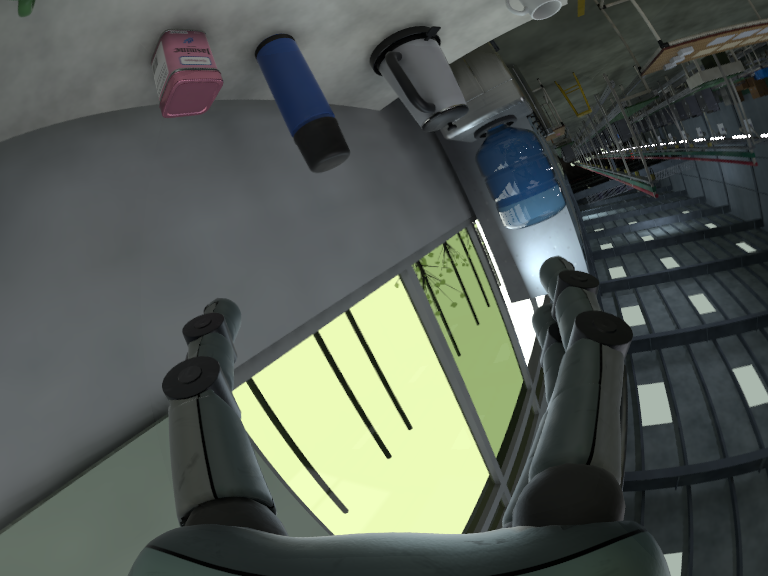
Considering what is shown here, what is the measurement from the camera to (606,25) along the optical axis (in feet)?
5.93

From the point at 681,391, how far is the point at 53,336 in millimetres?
12502

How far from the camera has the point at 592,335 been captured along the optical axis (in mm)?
64

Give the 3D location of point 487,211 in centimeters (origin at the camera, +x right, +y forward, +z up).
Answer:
(51.5, 145.2, 38.1)

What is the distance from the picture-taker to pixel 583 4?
1421mm

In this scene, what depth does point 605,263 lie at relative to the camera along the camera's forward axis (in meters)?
18.40

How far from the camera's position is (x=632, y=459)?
5.66 meters

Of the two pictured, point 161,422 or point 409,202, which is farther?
point 409,202

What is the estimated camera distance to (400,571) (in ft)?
0.07

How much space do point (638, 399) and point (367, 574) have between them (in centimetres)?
1148.8

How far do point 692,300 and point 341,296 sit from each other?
58.115ft

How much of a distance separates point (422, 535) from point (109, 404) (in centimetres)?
52.3

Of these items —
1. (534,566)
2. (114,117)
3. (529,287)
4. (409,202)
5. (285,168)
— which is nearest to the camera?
(534,566)

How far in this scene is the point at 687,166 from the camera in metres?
21.12

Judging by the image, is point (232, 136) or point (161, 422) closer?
point (161, 422)

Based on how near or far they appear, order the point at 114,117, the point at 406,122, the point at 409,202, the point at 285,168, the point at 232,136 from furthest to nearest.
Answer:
the point at 406,122 → the point at 409,202 → the point at 285,168 → the point at 232,136 → the point at 114,117

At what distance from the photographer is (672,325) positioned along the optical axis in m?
9.38

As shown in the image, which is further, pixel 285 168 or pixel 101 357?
pixel 285 168

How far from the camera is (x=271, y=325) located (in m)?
0.57

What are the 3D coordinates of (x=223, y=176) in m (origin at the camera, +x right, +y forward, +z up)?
(-0.337, 0.562, 0.234)

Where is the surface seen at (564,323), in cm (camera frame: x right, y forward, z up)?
(5.4, 8.2, -1.1)

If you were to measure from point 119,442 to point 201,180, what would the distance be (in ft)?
1.64

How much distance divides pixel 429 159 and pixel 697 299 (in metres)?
17.29
